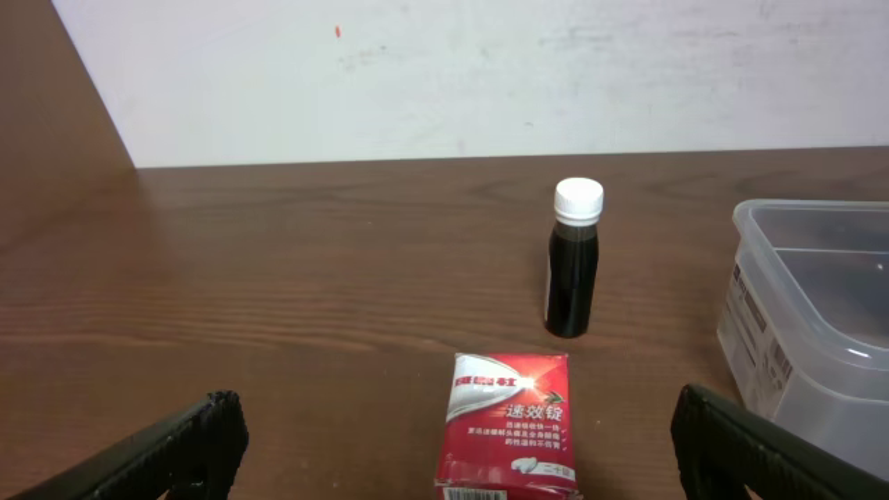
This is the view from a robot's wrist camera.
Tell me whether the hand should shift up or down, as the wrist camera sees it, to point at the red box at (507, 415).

down

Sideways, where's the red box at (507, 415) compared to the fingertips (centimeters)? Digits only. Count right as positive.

+2.9

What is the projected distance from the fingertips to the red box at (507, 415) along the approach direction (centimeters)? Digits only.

8.5

